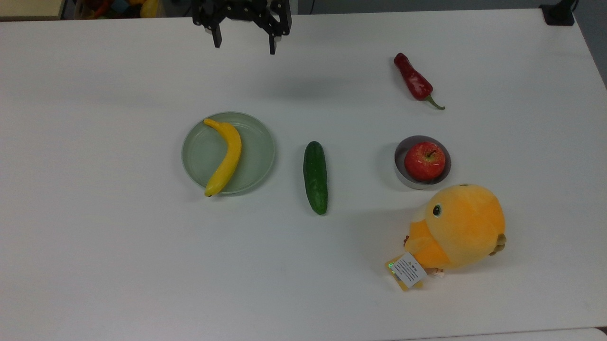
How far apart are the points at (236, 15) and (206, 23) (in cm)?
5.8
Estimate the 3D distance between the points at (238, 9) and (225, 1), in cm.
2.2
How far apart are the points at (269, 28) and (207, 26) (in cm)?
9.9
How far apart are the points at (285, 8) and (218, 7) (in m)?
0.099
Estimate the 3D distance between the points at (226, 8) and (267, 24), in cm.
6.4
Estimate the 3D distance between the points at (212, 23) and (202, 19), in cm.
1.8
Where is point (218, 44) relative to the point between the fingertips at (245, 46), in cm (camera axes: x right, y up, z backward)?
-4.4, 0.2, 0.5
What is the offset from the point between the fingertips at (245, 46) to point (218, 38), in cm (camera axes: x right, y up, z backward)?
-4.3, 1.2, 0.6
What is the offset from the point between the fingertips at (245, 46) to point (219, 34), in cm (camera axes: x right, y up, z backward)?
-4.2, 1.8, 0.4
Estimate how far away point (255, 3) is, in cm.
61.3
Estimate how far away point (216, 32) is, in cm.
68.0
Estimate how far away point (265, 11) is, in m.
0.649
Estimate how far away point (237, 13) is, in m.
0.634
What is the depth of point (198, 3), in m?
0.627
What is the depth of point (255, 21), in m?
0.634
